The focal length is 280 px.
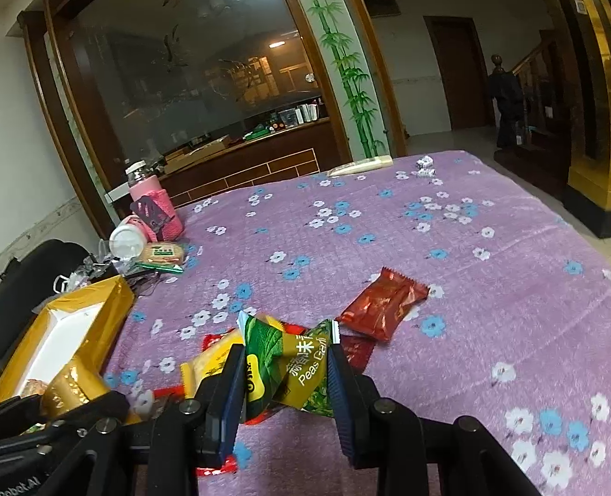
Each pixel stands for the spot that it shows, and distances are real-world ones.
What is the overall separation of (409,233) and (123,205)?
1.487 meters

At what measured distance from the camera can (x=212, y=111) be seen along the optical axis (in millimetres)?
1238

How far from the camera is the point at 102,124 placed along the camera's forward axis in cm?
120.7

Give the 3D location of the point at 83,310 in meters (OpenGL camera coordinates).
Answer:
(-0.382, -0.098, -0.371)

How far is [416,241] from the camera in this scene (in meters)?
0.314

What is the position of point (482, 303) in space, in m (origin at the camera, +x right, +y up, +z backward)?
(0.154, -0.043, -0.207)

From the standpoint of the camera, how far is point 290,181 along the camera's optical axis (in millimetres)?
618

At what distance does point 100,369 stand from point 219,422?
308 mm

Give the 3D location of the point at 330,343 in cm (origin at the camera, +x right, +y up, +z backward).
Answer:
(1.1, -4.0, -11.6)

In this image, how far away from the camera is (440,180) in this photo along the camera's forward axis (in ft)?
1.405

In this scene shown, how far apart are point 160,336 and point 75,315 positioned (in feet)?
0.849

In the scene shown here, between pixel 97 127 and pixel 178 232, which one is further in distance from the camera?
pixel 97 127

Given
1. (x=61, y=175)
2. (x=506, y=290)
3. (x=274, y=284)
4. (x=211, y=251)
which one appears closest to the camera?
(x=506, y=290)

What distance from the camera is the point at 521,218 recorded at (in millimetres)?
284

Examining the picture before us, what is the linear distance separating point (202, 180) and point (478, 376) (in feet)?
4.164

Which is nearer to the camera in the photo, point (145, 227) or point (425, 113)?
point (145, 227)

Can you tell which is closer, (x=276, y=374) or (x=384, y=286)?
(x=276, y=374)

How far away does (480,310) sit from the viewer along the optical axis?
0.202m

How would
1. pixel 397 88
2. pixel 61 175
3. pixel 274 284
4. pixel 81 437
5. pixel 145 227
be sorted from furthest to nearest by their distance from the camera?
1. pixel 397 88
2. pixel 61 175
3. pixel 145 227
4. pixel 274 284
5. pixel 81 437

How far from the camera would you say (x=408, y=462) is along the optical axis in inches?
1.99

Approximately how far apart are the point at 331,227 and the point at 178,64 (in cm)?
129.5

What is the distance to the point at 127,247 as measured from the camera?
49.3 cm

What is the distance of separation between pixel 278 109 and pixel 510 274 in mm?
1249
